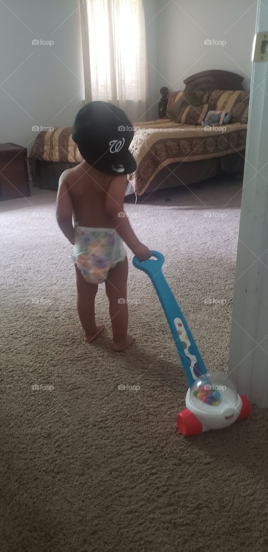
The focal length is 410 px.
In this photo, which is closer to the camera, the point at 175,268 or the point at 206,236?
the point at 175,268

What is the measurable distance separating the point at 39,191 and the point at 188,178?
1.44m

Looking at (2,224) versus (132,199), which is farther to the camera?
(132,199)

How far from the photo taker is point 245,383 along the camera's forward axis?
3.62 feet

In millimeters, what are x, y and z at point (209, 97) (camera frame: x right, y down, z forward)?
(801, -1892, 4348)

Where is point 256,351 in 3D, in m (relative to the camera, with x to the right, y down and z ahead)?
(0.31, 0.19, 1.05)

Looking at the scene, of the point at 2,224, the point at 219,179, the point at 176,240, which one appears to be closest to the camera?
the point at 176,240

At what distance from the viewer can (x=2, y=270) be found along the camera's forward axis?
2.05m

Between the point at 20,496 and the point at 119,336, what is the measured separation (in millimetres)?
604

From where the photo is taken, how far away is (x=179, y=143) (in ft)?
10.5

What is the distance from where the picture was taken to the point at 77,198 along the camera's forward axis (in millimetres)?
1213

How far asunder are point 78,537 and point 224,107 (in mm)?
4136

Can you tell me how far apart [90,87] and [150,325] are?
3.73 metres

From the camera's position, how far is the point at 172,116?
4512mm

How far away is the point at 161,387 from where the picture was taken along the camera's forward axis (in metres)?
1.20

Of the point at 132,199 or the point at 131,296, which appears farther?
the point at 132,199

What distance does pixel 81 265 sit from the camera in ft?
4.15

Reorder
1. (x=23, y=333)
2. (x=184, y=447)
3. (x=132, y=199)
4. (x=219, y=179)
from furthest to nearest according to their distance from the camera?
1. (x=219, y=179)
2. (x=132, y=199)
3. (x=23, y=333)
4. (x=184, y=447)

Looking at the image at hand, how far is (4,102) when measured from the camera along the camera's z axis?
152 inches

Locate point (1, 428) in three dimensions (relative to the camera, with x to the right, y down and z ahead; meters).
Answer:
(-0.34, 0.39, 1.06)

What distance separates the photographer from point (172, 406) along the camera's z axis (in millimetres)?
1123

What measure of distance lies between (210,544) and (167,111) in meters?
4.58

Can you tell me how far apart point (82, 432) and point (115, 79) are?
440 centimetres
